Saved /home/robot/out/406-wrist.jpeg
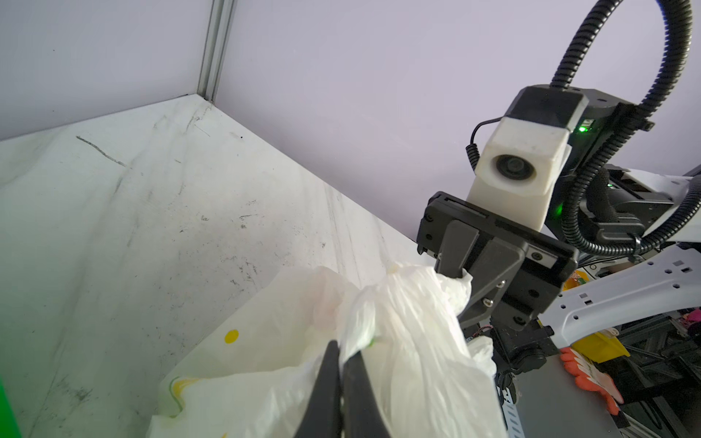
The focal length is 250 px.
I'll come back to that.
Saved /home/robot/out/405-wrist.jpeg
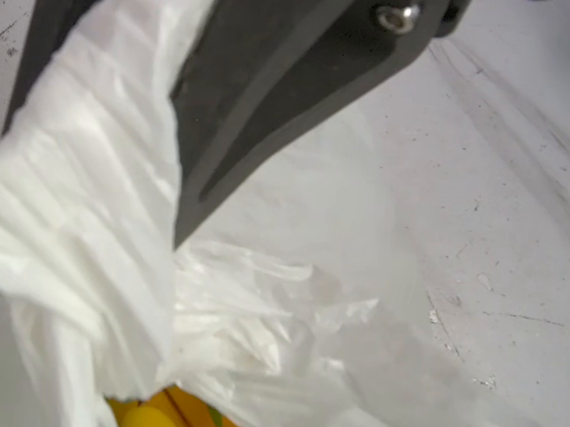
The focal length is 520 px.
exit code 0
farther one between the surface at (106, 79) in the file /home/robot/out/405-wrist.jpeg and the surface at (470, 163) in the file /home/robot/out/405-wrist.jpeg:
surface at (470, 163) in the file /home/robot/out/405-wrist.jpeg
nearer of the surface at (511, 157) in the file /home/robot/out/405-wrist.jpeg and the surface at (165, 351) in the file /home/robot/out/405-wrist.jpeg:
surface at (165, 351) in the file /home/robot/out/405-wrist.jpeg
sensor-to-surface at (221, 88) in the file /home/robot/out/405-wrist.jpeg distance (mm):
68
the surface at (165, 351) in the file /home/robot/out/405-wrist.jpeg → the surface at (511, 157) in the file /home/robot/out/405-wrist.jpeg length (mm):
385
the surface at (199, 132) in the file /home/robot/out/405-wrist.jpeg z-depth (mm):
70
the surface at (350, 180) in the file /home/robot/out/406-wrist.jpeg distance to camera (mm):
676
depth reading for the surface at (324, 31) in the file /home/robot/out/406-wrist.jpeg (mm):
514
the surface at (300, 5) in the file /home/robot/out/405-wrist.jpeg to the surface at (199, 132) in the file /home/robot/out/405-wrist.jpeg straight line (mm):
19
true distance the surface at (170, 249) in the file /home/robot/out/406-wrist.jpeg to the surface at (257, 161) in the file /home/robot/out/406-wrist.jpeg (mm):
262
